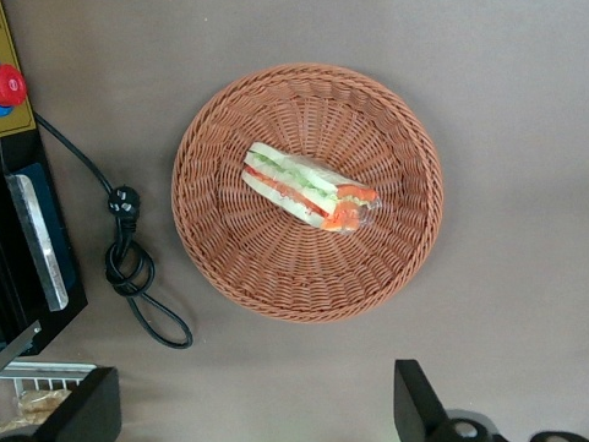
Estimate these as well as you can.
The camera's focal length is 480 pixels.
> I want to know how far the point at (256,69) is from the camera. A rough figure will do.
0.53 metres
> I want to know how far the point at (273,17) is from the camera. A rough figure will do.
0.51 metres
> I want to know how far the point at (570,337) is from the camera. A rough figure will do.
0.60 metres
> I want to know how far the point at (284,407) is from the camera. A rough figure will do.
0.67 metres
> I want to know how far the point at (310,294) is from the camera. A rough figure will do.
0.58 metres
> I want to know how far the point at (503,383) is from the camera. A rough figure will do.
0.63 metres
